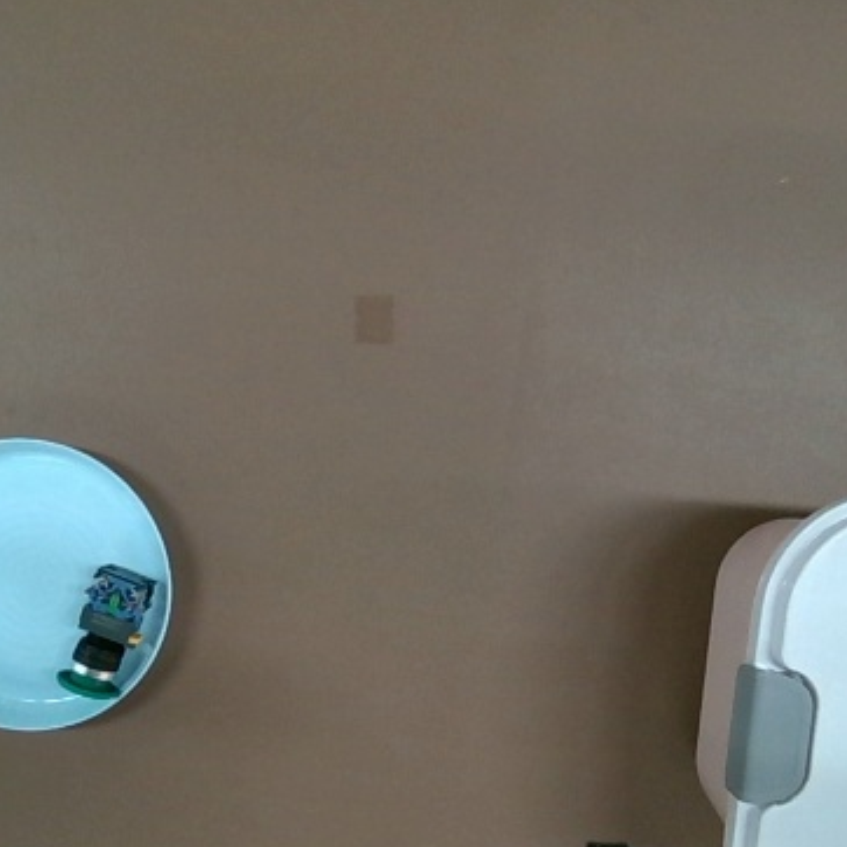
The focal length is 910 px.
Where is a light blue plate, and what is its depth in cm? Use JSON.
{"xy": [1, 534], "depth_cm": 57.9}
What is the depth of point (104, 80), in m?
0.56
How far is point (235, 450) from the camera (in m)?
0.57
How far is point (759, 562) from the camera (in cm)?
45.4
